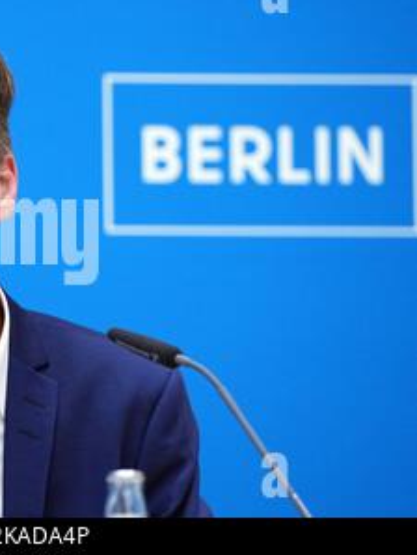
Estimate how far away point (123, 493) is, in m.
3.54
